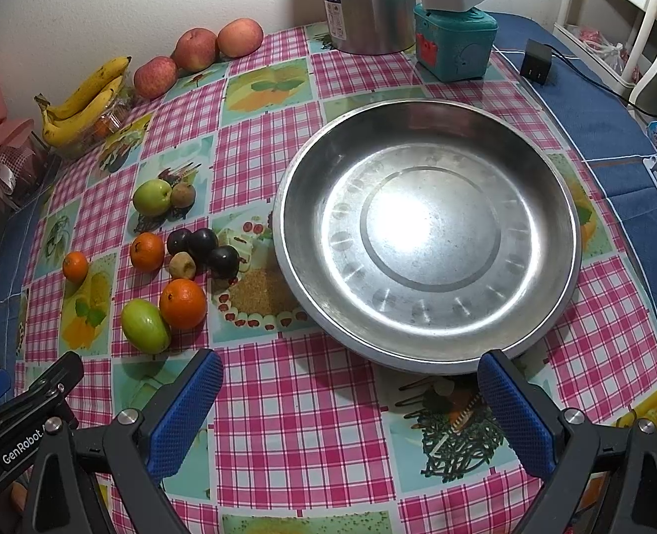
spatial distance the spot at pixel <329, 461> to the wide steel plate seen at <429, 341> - 10 centimeters.
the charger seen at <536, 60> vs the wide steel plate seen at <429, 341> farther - The charger.
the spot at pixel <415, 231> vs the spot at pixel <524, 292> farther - The spot at pixel <415, 231>.
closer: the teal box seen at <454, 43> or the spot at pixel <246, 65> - The teal box seen at <454, 43>.
